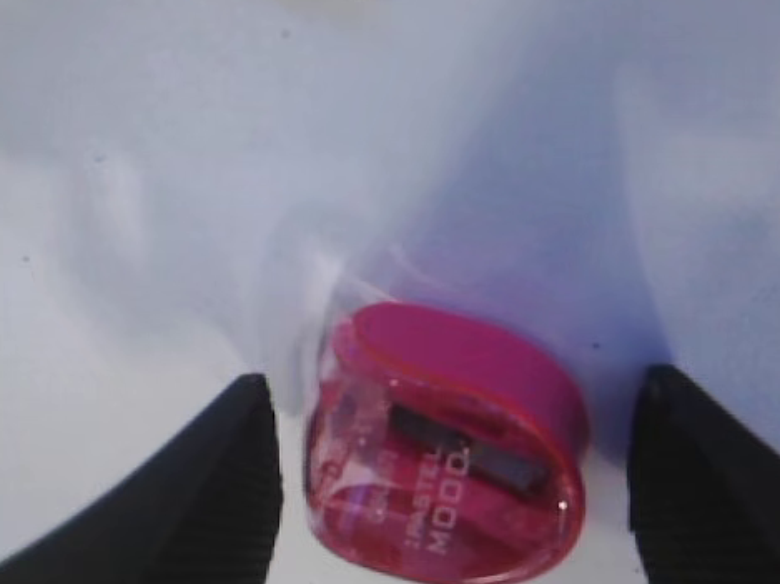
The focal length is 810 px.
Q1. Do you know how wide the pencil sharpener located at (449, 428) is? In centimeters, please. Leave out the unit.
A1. 4.0

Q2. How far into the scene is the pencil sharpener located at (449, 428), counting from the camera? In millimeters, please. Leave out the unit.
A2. 110

